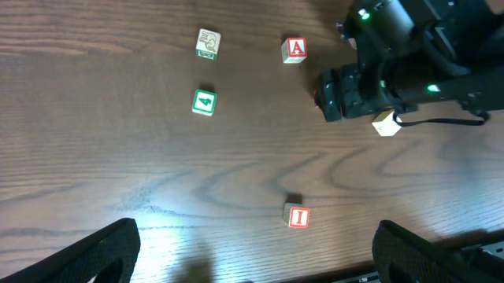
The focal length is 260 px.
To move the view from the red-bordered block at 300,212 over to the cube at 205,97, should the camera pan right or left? left
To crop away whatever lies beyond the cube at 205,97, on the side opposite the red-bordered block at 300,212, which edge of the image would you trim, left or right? left
